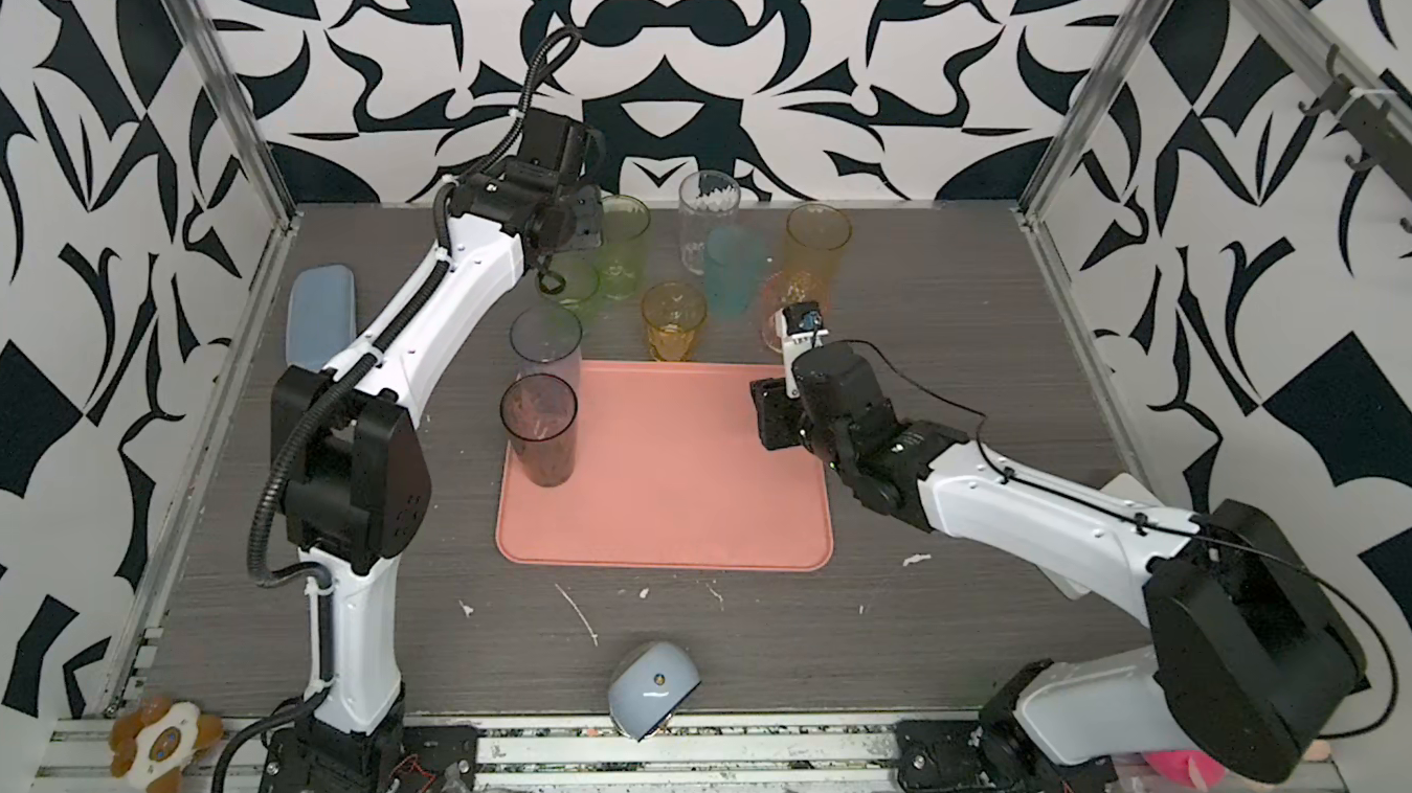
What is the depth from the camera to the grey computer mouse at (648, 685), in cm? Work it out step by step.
Real size ≈ 6.6 cm
Edge pixels: (621, 658), (675, 712)
Size in the image = √((675 − 621)² + (712 − 658)²) = 76 px
Focal length ≈ 790 px
Depth = focal length × real size ÷ size in the image = 790 × 6.6 ÷ 76 = 68.6 cm
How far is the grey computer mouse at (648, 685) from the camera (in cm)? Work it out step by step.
Real size ≈ 9.2 cm
Edge pixels: (612, 721), (684, 649)
Size in the image = √((684 − 612)² + (721 − 649)²) = 102 px
Depth = focal length × real size ÷ size in the image = 790 × 9.2 ÷ 102 = 71.3 cm
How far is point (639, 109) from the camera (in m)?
1.16
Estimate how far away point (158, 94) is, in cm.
97.0
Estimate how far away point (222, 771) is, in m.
0.69
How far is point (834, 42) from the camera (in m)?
1.08
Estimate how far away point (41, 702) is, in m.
0.76
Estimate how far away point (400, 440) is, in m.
0.52
